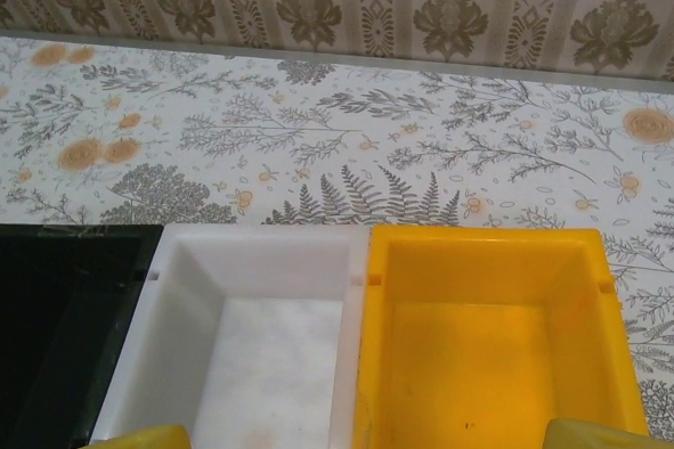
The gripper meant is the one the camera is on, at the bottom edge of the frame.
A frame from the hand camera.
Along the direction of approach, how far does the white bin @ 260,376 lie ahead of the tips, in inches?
6.4 in
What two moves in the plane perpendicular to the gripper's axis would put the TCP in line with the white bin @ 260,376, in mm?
65 mm to the left; 110 mm down
